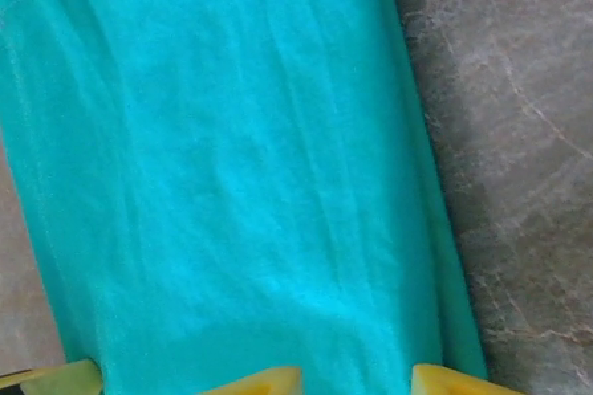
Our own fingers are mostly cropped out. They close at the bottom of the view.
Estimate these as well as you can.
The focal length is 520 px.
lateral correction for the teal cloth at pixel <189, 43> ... Left
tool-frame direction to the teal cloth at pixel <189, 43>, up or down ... Up
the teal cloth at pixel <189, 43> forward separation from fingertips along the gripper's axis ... 8.4 centimeters
